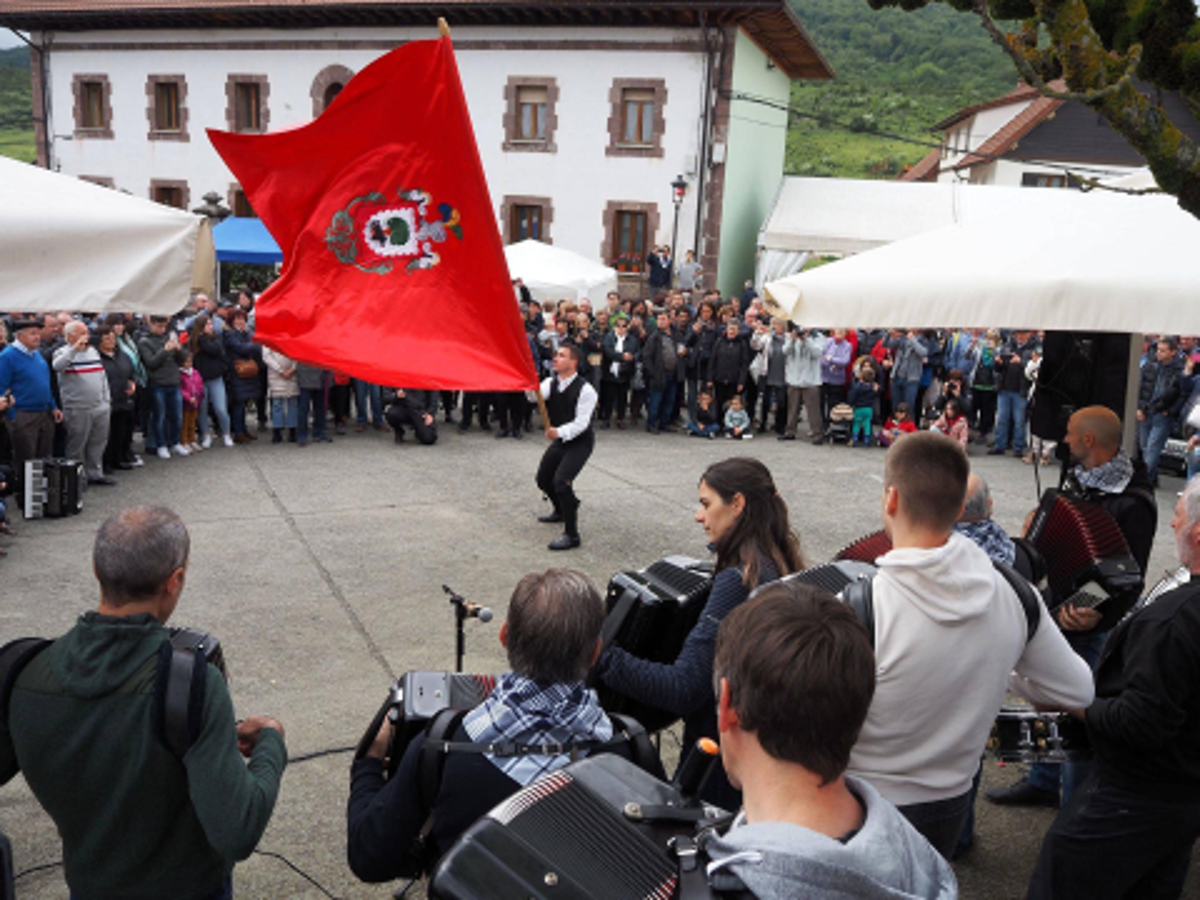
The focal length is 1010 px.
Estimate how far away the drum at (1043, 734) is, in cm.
326.6
